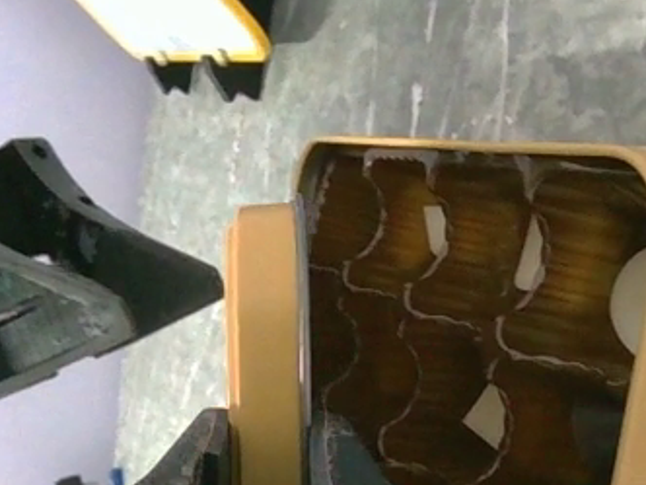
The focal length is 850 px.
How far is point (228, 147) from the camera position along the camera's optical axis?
578 mm

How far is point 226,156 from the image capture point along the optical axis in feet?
1.892

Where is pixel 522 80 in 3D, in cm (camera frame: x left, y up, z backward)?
(-6.7, 5.4, -29.3)

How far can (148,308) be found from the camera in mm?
341

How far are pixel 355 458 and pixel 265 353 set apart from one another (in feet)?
0.076

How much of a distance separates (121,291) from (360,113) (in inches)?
5.47

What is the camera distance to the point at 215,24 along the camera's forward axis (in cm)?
47.2

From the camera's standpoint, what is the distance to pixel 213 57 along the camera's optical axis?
0.513 metres

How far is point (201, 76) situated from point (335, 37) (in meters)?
0.240

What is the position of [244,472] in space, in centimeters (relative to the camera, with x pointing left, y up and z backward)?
(1.2, -3.5, -12.7)

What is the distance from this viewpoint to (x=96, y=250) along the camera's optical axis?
1.146 feet

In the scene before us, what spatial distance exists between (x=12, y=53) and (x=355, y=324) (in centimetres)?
62.1

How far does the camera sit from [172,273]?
1.102ft

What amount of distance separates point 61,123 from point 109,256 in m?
0.481

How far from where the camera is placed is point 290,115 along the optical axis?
47.8cm

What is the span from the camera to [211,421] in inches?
5.37

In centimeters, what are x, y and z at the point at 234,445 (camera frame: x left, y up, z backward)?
(1.4, -3.2, -12.9)

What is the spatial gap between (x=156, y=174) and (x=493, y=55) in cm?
49.1
